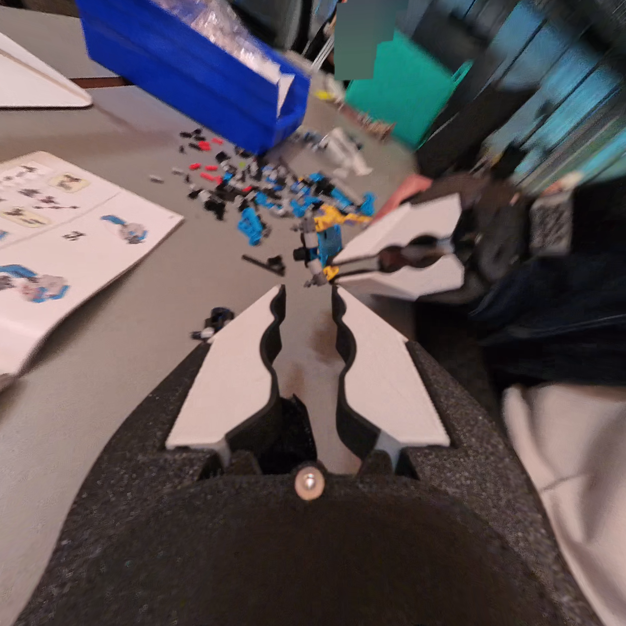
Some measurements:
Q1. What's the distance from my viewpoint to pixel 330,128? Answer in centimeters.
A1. The depth is 75.6 centimeters.

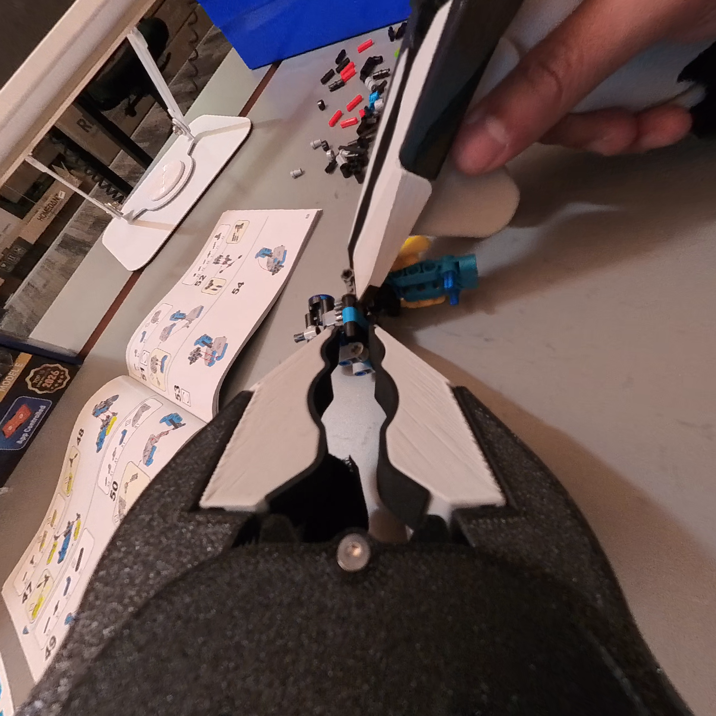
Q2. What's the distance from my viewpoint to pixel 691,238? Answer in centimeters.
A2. The depth is 12.9 centimeters.

